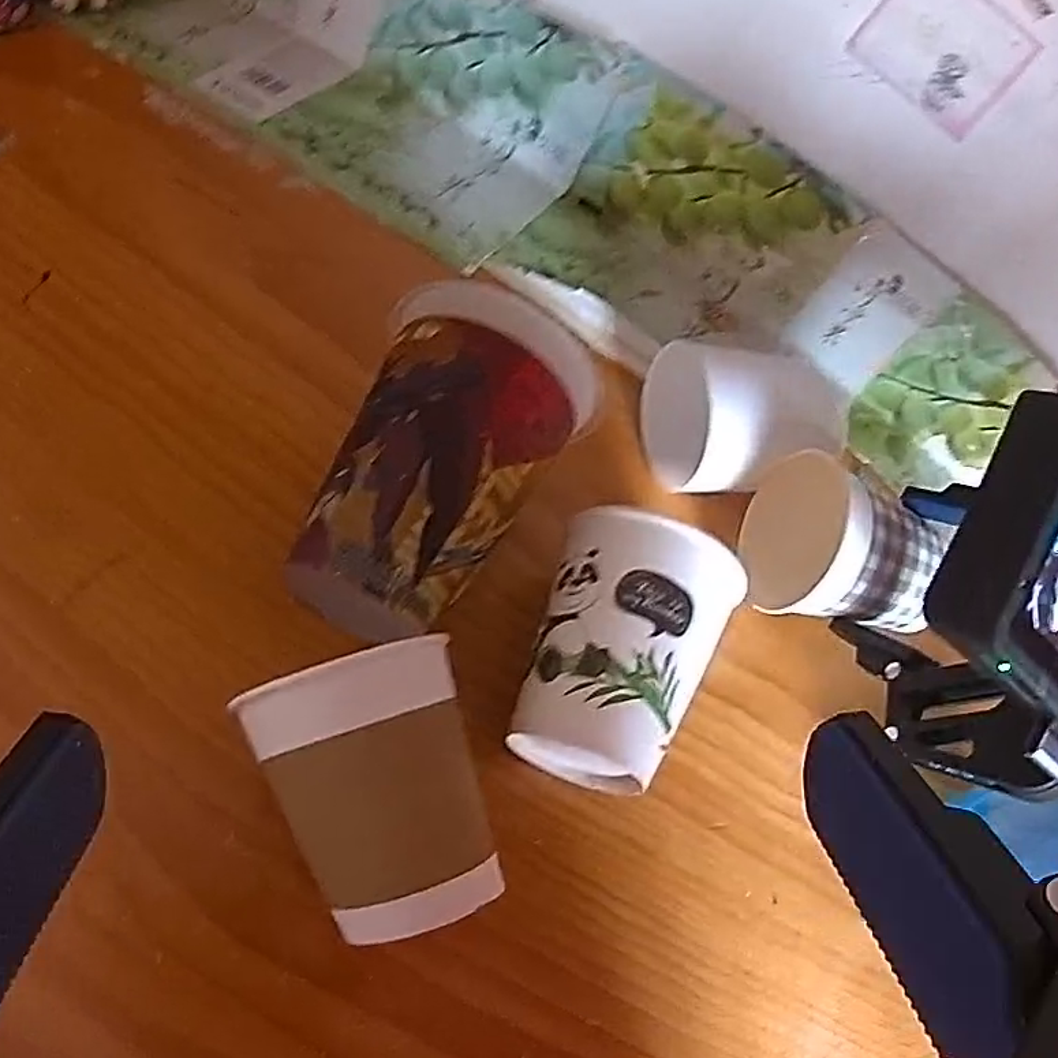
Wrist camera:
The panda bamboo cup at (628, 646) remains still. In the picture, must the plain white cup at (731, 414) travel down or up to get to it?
Down.

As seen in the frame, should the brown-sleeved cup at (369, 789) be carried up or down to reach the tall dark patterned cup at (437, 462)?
Up.

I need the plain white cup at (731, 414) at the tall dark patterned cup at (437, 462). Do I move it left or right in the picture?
Left.

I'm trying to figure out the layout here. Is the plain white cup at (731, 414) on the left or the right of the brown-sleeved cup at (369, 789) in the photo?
Right.

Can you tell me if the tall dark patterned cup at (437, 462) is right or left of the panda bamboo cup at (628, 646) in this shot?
Left.

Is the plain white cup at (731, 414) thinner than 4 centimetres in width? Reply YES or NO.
NO.

